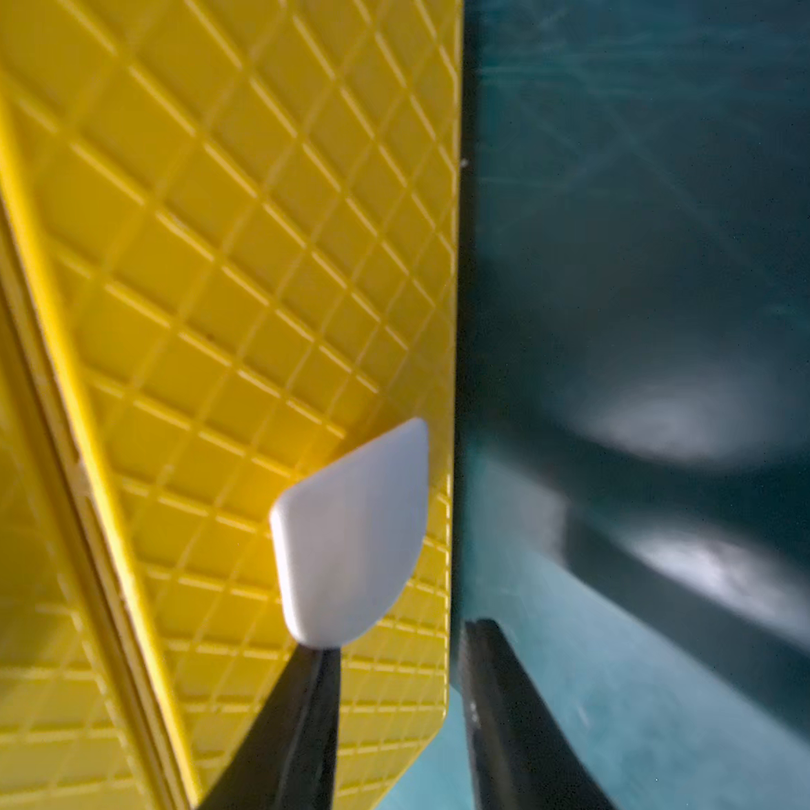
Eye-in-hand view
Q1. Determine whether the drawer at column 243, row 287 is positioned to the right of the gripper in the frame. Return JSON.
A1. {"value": false}

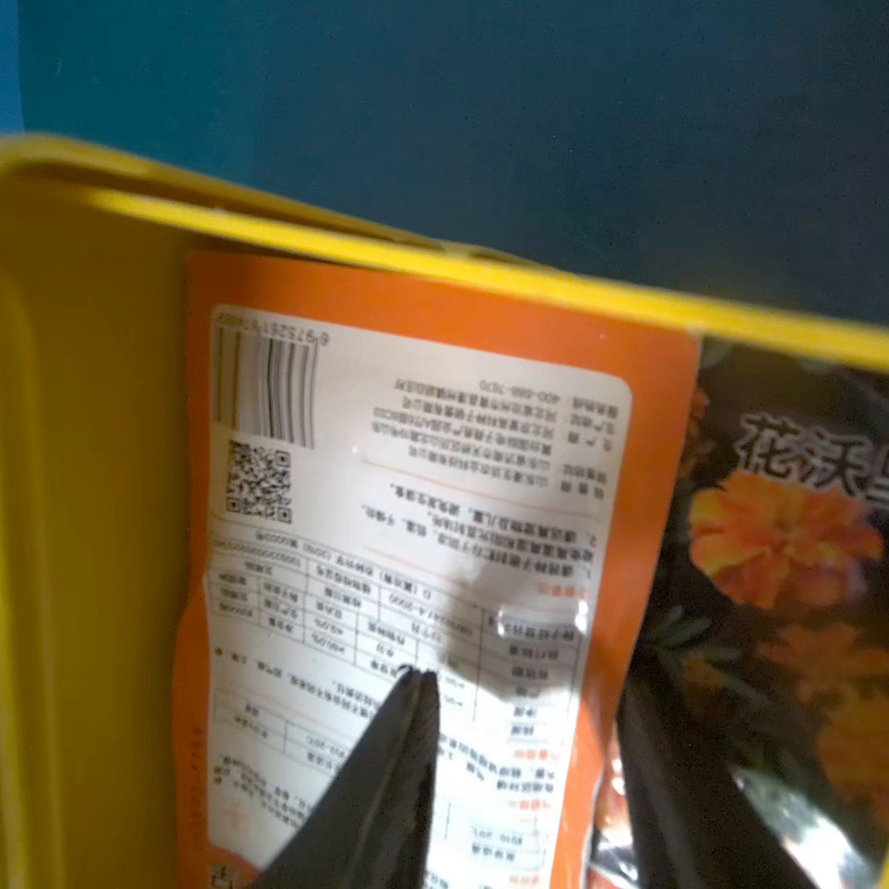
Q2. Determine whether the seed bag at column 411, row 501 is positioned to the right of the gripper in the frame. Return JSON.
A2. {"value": false}

